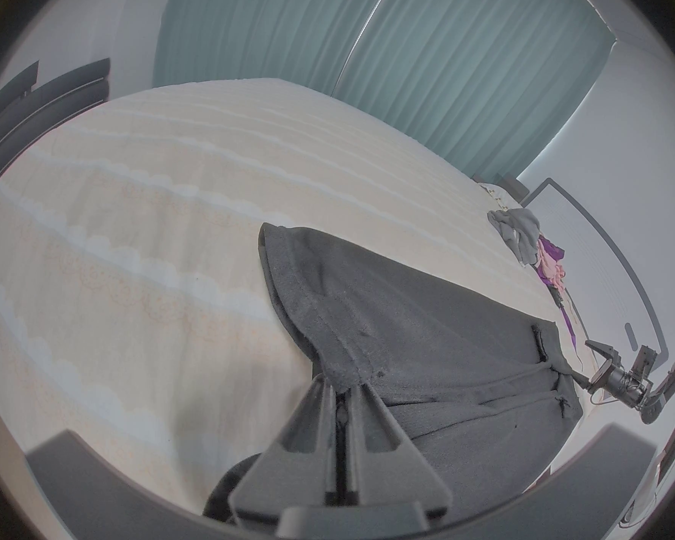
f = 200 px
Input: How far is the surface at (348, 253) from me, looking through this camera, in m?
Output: The surface at (348, 253) sits about 0.153 meters away.
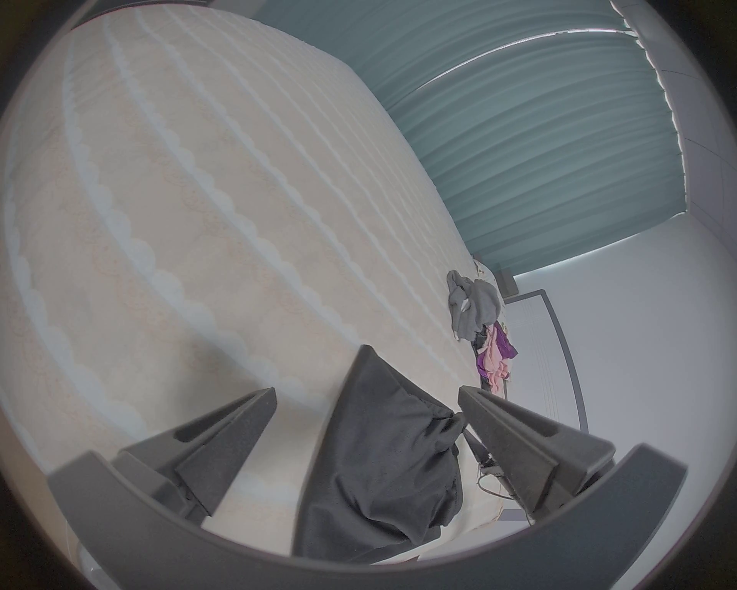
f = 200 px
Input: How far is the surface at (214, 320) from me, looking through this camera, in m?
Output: The surface at (214, 320) sits about 0.111 meters away.
